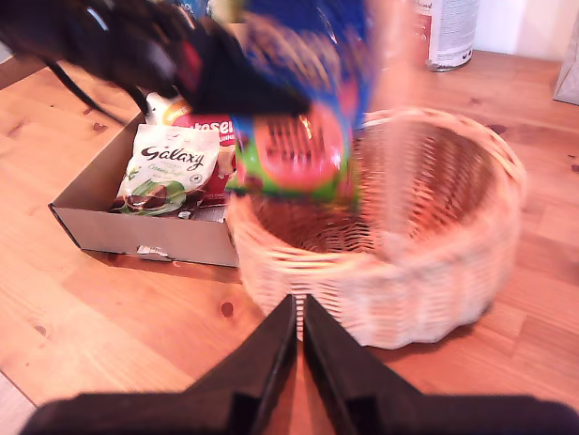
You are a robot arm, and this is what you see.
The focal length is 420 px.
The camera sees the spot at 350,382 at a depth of 81 mm.
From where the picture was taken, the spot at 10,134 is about 696 mm away.
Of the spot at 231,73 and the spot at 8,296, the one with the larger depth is the spot at 8,296.
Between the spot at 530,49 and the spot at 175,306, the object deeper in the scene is the spot at 530,49.
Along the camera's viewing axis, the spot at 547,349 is 322 mm out.
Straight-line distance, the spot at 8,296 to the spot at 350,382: 467 mm.
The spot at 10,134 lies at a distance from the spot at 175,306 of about 503 mm.
